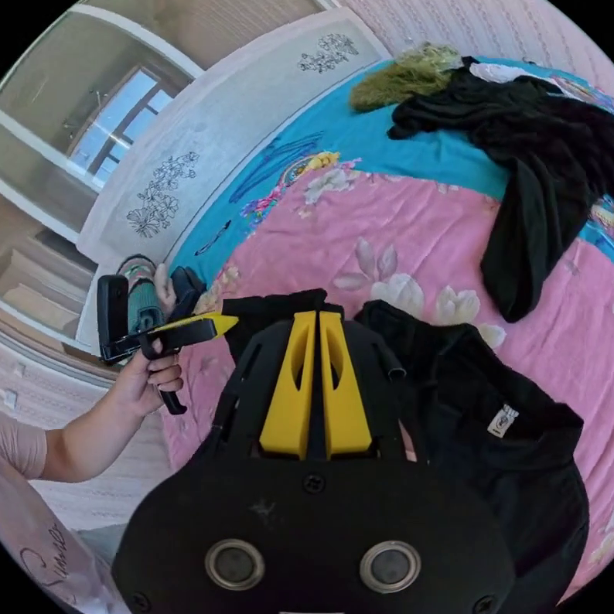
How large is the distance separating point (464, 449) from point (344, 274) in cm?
24.7

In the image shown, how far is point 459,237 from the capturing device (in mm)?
210

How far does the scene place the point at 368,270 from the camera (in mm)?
270

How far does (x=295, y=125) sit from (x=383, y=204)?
756mm

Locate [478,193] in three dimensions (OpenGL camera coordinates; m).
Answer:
(0.229, 0.156, -0.214)

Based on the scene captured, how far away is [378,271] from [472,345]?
0.472 feet

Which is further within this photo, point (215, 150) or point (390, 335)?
point (215, 150)

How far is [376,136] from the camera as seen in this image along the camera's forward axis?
0.41 m

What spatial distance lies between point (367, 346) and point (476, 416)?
150 millimetres

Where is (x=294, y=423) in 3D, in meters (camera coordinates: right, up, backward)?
(-0.004, -0.037, -0.063)

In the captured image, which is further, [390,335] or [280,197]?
[280,197]

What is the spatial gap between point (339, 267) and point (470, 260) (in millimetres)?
170

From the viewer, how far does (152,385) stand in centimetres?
22.6

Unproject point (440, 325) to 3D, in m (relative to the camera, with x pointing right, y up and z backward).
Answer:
(0.123, -0.017, -0.177)

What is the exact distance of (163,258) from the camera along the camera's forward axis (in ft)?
2.75

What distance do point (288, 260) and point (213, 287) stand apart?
27.3cm

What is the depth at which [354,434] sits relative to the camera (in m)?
0.06

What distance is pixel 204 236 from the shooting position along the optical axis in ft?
2.47

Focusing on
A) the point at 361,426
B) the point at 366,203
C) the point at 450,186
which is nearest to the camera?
the point at 361,426

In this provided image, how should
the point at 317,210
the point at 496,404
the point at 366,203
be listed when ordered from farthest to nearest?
1. the point at 317,210
2. the point at 366,203
3. the point at 496,404

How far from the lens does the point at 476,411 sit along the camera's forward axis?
0.14 m

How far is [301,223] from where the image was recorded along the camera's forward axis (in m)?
0.40

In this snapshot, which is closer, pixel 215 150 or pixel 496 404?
pixel 496 404
